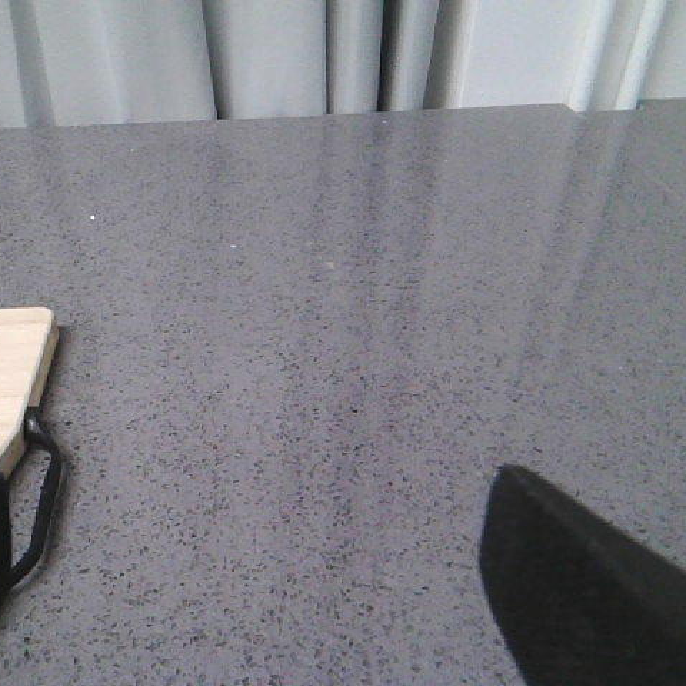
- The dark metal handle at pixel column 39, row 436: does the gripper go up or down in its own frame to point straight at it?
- down
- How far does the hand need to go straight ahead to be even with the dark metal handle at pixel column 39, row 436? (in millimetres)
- roughly 202mm
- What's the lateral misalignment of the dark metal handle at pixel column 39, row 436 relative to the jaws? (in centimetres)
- 10.4cm left
